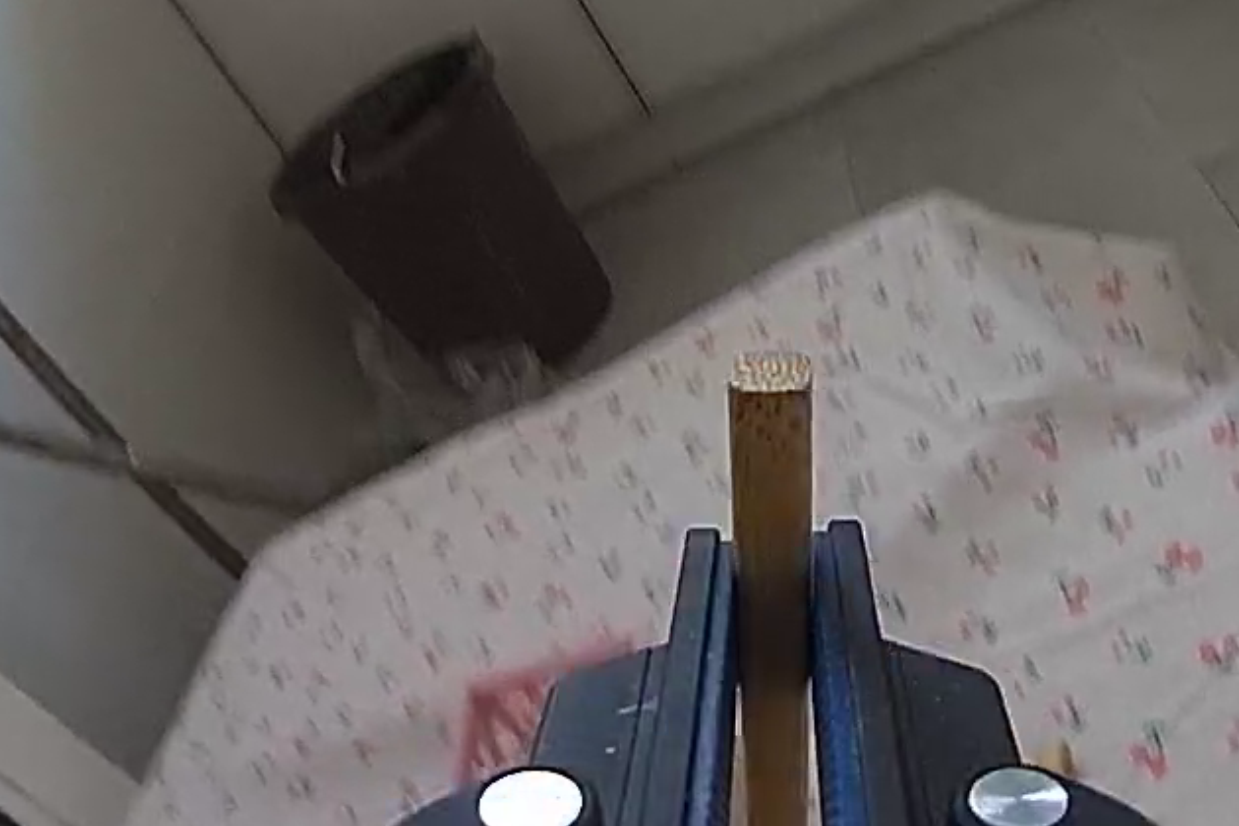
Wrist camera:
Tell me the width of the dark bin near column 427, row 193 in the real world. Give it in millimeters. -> About 217 mm
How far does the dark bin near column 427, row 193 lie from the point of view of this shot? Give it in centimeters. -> About 107 cm
